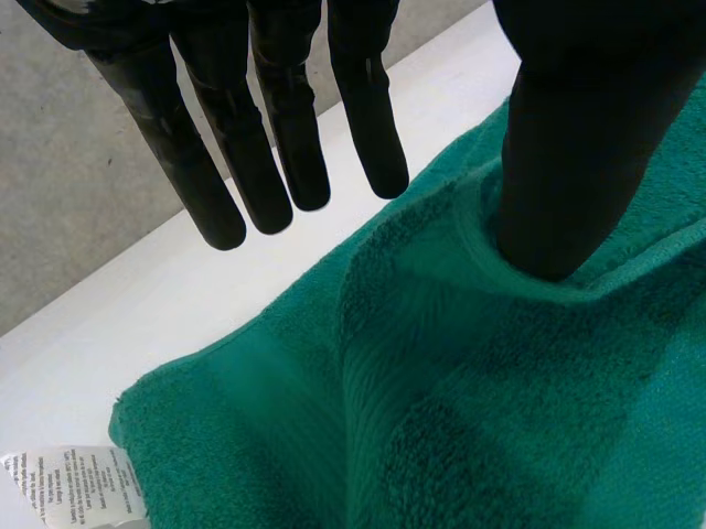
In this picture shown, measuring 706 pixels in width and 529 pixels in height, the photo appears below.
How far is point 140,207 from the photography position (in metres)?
0.57

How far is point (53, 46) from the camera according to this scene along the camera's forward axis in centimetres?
48.5

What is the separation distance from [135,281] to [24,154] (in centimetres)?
21.5

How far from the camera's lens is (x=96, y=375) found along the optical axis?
32.0 cm

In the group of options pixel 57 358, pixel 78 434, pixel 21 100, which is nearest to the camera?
pixel 78 434

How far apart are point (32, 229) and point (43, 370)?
226 mm

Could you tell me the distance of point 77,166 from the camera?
523 mm

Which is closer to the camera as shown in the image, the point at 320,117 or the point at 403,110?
the point at 403,110

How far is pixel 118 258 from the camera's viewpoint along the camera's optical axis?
54.3 centimetres

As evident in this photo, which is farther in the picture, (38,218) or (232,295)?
(38,218)

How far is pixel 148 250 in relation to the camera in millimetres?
512

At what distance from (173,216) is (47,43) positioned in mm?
231

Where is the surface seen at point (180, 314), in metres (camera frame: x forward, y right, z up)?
(0.336, -0.135, -0.036)

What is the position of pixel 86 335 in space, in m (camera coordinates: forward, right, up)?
(0.390, -0.243, -0.061)

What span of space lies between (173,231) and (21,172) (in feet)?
0.59

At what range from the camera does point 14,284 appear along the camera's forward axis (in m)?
0.52

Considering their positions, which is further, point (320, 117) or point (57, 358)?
point (320, 117)

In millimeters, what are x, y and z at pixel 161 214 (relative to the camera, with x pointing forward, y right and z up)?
(585, -261, 73)

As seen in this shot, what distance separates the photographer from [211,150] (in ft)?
1.98

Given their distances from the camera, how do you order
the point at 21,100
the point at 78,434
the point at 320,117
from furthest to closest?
the point at 320,117 > the point at 21,100 > the point at 78,434

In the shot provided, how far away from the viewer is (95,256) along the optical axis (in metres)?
0.55

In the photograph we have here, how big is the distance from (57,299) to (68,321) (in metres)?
0.11

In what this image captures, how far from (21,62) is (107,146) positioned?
0.11 metres
